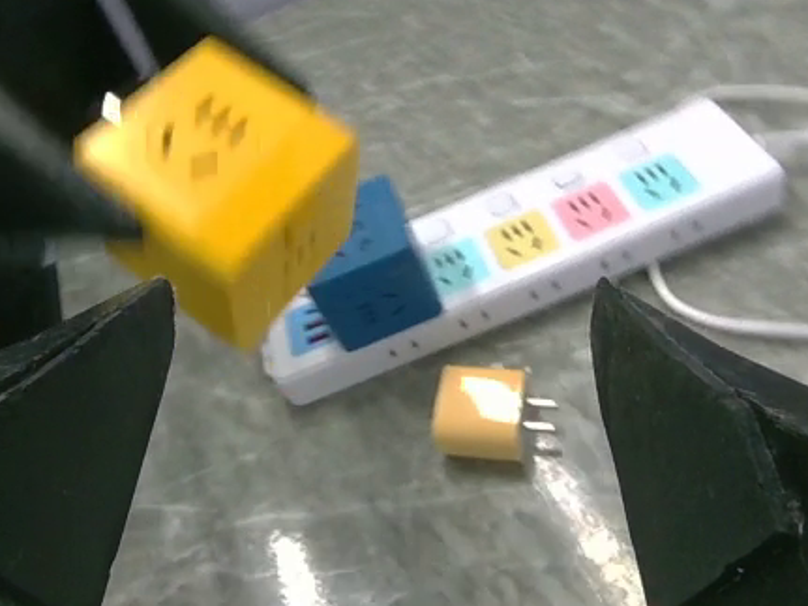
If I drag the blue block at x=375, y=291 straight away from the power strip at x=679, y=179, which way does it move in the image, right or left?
left
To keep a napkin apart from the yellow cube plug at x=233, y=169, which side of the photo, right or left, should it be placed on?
right
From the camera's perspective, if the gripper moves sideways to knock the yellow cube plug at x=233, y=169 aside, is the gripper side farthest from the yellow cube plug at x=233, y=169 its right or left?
right
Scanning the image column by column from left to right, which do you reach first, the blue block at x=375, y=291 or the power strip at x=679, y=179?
the blue block
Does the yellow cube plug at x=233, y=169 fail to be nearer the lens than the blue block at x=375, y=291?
no
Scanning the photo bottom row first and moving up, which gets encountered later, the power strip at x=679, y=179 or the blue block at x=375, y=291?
the power strip
